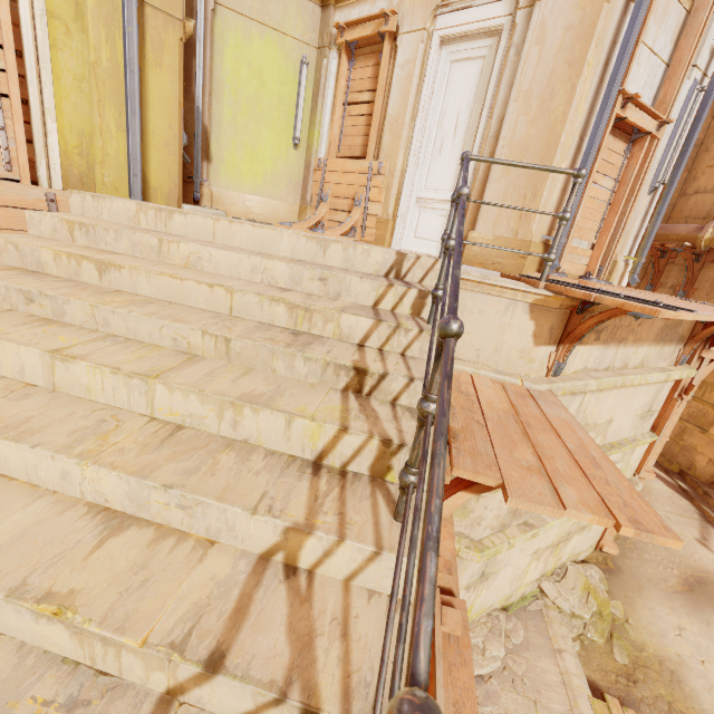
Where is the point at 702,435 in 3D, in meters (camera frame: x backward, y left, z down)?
(-9.33, -9.02, 2.06)

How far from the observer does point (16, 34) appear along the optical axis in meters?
3.69

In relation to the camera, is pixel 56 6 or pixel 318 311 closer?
pixel 318 311

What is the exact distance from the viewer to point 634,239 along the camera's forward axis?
23.4 ft

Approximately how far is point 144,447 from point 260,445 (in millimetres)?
592

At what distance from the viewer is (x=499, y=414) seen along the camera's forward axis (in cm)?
287

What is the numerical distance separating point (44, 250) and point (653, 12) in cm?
887

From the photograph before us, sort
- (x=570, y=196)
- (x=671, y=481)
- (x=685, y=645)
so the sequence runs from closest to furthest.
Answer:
1. (x=570, y=196)
2. (x=685, y=645)
3. (x=671, y=481)

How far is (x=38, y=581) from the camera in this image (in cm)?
139

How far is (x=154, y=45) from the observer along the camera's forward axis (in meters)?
4.23

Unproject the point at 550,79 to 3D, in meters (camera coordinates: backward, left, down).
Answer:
(-5.23, -2.84, -4.06)

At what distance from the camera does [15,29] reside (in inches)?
145

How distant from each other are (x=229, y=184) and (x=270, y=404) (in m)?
7.68

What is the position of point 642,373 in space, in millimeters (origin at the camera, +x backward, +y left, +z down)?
(-4758, -3799, 216)

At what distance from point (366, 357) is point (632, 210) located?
7.18 m

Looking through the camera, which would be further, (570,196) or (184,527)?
(570,196)

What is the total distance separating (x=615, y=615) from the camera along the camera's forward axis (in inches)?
238

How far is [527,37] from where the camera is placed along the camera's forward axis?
5340mm

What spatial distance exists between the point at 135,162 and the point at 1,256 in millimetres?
1878

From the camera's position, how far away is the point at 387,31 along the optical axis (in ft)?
22.5

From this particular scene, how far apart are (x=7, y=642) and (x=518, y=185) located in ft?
23.0

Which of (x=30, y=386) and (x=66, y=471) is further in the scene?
(x=30, y=386)

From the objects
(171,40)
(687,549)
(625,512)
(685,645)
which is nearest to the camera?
(625,512)
